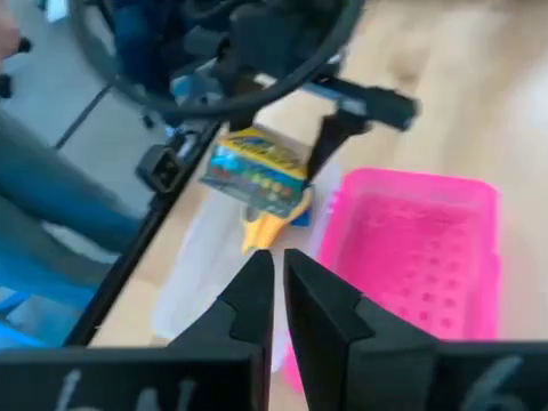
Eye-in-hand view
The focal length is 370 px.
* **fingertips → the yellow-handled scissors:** 28 centimetres
